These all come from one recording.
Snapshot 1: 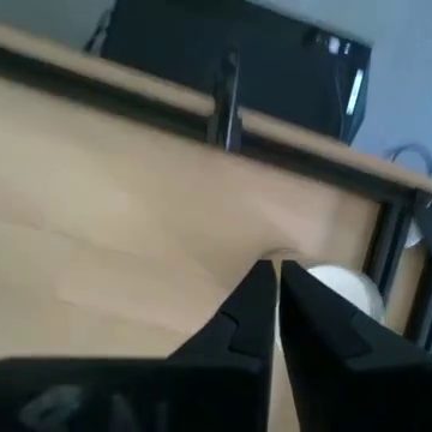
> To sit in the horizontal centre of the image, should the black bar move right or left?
Left.
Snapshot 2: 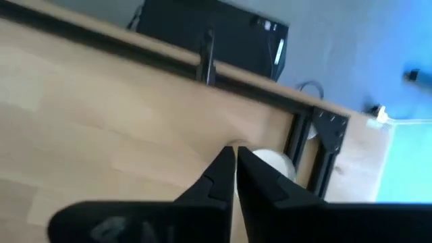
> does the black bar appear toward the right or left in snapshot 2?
Right.
